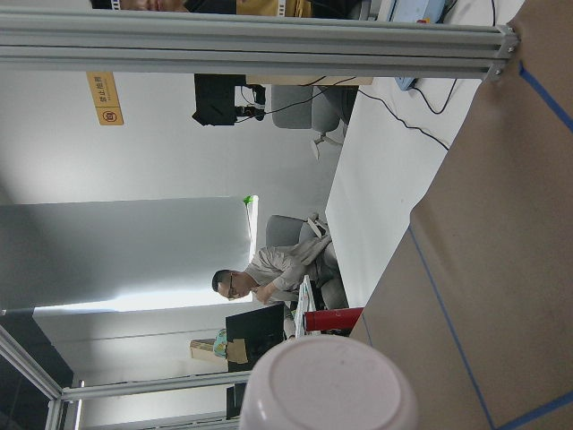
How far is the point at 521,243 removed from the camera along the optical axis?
55.3 centimetres

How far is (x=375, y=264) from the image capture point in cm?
133.5

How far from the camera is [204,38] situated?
473mm

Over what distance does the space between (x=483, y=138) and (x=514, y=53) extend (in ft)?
0.408

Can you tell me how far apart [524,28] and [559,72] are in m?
0.086

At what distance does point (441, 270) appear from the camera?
2.469 feet

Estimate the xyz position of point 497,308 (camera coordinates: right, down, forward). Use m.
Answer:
(0.308, 0.140, 0.608)

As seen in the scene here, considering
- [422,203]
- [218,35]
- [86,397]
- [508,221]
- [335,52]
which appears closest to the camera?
[218,35]

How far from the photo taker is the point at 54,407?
4.237 ft

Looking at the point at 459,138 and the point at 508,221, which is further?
the point at 459,138

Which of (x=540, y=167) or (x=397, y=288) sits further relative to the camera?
(x=397, y=288)

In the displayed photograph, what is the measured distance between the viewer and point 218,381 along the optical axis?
1.389m

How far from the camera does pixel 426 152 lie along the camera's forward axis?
0.988 meters

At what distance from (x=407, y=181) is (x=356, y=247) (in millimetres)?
464

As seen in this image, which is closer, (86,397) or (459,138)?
(459,138)

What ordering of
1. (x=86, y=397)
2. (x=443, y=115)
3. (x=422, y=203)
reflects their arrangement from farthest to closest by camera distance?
(x=86, y=397) → (x=443, y=115) → (x=422, y=203)

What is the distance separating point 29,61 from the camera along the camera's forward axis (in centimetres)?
45.8

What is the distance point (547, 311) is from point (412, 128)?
0.637 m

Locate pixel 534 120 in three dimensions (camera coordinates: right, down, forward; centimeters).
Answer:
(31.0, -11.7, 51.9)

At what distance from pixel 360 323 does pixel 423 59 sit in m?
0.847

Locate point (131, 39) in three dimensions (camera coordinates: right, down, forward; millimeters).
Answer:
(-173, -192, 458)

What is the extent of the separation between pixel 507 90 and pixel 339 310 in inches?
38.14

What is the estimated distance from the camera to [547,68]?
1.624ft
